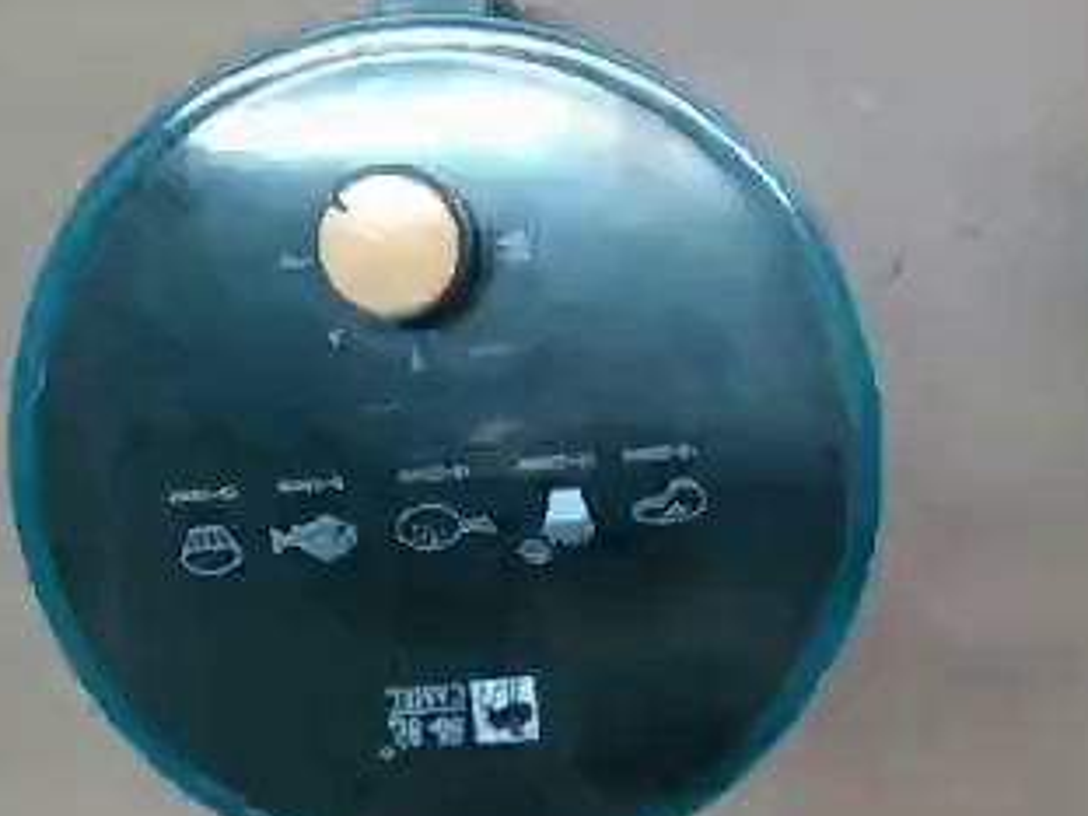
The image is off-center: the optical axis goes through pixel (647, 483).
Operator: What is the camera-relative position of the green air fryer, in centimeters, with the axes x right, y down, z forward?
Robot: -4.7, -0.8, 31.9
